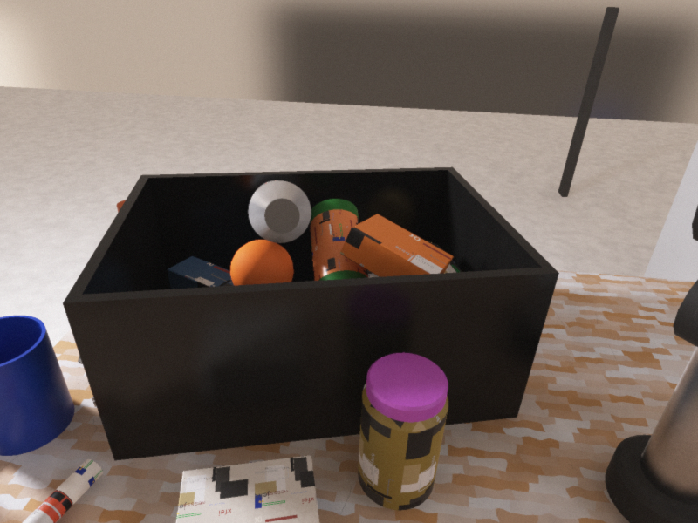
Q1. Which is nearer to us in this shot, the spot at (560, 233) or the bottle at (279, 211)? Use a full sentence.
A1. Between the spot at (560, 233) and the bottle at (279, 211), the lens is nearest to the bottle at (279, 211).

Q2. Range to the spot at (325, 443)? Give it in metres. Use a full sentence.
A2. The spot at (325, 443) lies at roughly 0.449 meters from the camera.

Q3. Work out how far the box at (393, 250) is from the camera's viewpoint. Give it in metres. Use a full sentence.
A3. In this image, the depth of the box at (393, 250) is roughly 0.423 meters.

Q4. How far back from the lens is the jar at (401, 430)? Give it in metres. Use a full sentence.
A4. Along the camera's viewing axis, the jar at (401, 430) is 0.342 meters out.

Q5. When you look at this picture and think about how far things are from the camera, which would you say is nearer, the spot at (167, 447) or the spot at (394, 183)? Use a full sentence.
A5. Comparing the spot at (167, 447) with the spot at (394, 183), the nearer to the camera is the spot at (167, 447).

